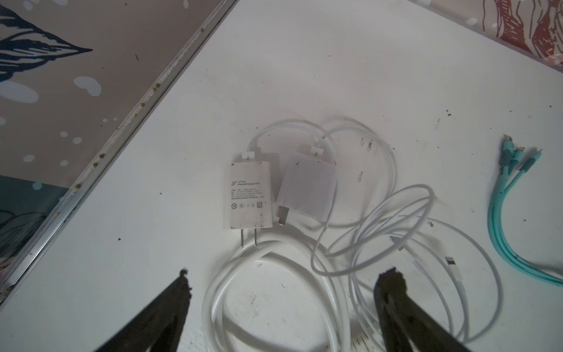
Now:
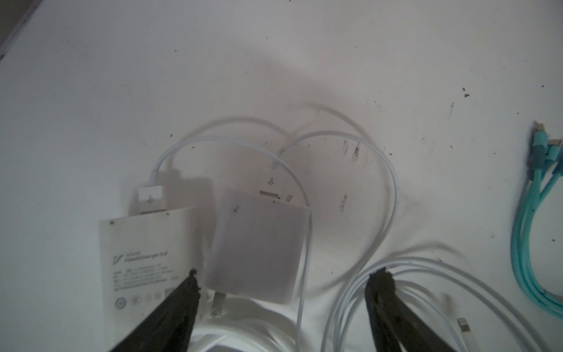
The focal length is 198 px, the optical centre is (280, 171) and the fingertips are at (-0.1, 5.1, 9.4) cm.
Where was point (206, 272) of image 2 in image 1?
[279, 195]
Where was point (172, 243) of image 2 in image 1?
[262, 178]
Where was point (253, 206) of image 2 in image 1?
[307, 163]
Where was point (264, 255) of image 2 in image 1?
[311, 190]
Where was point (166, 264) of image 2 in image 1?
[258, 189]
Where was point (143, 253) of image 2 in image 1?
[247, 181]
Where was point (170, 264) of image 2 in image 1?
[260, 189]
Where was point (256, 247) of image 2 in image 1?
[307, 184]
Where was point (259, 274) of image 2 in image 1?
[308, 199]
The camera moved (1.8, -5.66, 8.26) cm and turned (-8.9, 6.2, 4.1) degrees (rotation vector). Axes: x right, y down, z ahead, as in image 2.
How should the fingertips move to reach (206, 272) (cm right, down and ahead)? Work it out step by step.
In image 1: (279, 195)
Lens distortion: small
With the camera's turn undone = (279, 195) rotated by (8.9, -6.2, -4.1) degrees = (258, 165)
Disparity in y = 165 - 272 = -107 px
Pixels from centre = 165 - 171 = -6 px
Depth = (focal length · move down - pixels from centre · move ahead) / disparity = (198 · (-5.66) - (-6) · 8.26) / (-107) = (-1120.68 - (-49.56)) / (-107) = -1071.12 / (-107) = 10.0 cm
Right of the camera ≈ -3.7 cm
Down from the camera ≈ 4.7 cm
Offset = (right, down, depth) - fingertips = (-3.7, 4.7, 10.0) - (-0.1, 5.1, 9.4) = (-3.6, -0.4, 0.6) cm
Between the fingers? maybe
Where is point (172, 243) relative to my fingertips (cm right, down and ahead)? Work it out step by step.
In image 1: (262, 178)
Lens distortion: small
With the camera's turn undone = (262, 178) rotated by (8.9, -6.2, -4.1) degrees = (239, 149)
Disparity in y = 149 - 243 = -94 px
Pixels from centre = 149 - 171 = -22 px
Depth = (focal length · move down - pixels from centre · move ahead) / disparity = (198 · (-5.66) - (-22) · 8.26) / (-94) = (-1120.68 - (-181.72)) / (-94) = -938.96 / (-94) = 10.0 cm
Right of the camera ≈ -5.4 cm
Down from the camera ≈ 3.4 cm
Offset = (right, down, depth) - fingertips = (-5.4, 3.4, 10.0) - (-0.1, 5.1, 9.4) = (-5.3, -1.7, 0.6) cm
Between the fingers? no
